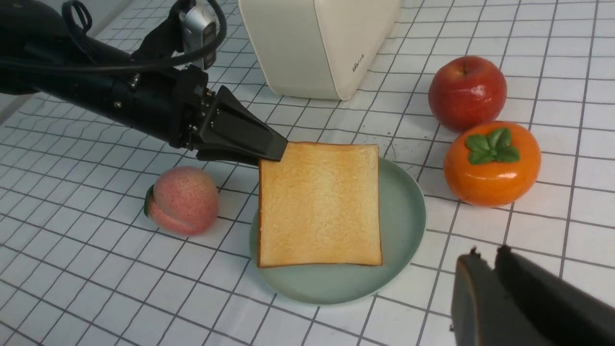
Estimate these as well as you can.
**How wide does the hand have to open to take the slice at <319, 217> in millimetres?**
115 millimetres wide.

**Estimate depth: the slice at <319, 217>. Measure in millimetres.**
About 418 millimetres.

